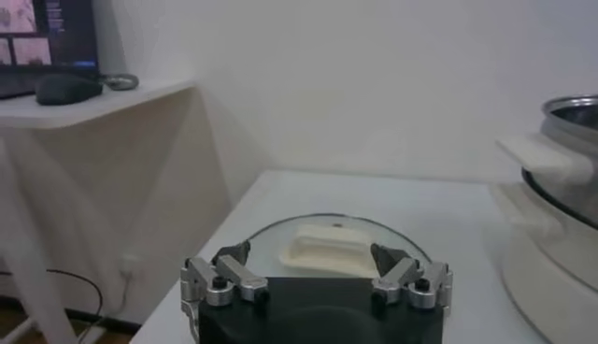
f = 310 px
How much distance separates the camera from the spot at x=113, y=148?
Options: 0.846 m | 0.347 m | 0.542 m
0.846 m
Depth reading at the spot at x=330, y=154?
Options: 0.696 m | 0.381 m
0.696 m
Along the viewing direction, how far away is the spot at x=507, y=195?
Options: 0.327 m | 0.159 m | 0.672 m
0.327 m
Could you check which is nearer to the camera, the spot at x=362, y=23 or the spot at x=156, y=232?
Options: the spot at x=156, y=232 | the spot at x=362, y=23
the spot at x=362, y=23
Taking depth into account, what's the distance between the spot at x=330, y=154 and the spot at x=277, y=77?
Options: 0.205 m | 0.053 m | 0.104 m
0.205 m
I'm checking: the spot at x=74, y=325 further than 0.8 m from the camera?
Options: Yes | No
Yes
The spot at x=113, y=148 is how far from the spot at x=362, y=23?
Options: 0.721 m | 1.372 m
0.721 m
